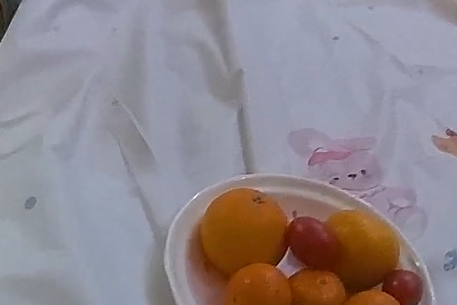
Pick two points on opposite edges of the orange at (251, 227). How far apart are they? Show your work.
Physical span ≈ 6.1 cm
Endpoints: (200, 239), (287, 219)
Span in the image = √((287 - 200)² + (239 - 219)²) = 89 px
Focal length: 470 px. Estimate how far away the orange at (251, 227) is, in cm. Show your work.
Distance from the camera = focal length · physical span / span in the image = 470 · 6.1 / 89 = 32.2 cm
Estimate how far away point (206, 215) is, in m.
0.323
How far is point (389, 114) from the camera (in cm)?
49.9
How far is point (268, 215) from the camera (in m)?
0.313
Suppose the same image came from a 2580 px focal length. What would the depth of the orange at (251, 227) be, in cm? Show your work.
Distance from the camera = focal length · physical span / span in the image = 2580 · 6.1 / 89 = 176.8 cm
